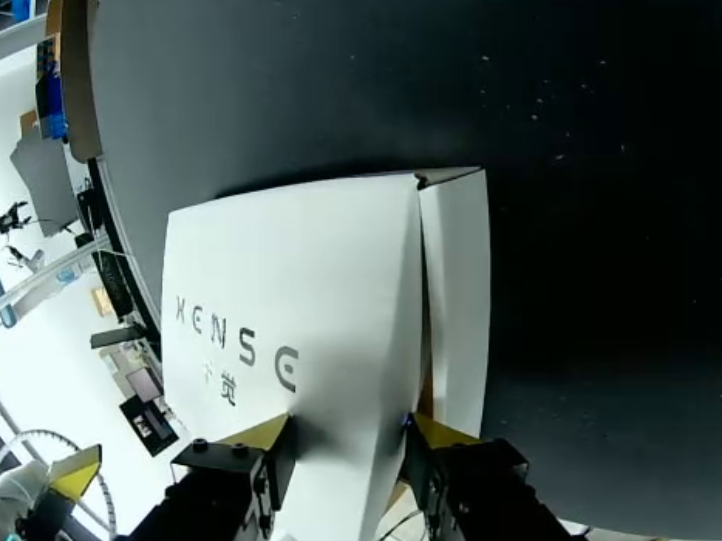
Quick check: how far is pixel (371, 501) from the box located at (303, 288) in inches? Answer in JSON.
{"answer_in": 3.2}
How far away does the box located at (303, 288) sit from the point where this was shot in inches? Answer in JSON.
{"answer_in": 4.2}
Depth reading at pixel (371, 501) in inches? Answer in JSON.
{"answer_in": 3.7}
Depth estimate for pixel (139, 390), please. (Unit: inches) Answer in JSON.
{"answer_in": 98.6}
does the camera sit more than 27 inches from pixel (116, 249)
Answer in JSON.
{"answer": true}
What is the distance between the camera and pixel (87, 422) in inches? Answer in JSON.
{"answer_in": 81.4}
Depth-wise, pixel (283, 251) or pixel (228, 466): which comes first? Answer in JSON.
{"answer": "pixel (228, 466)"}
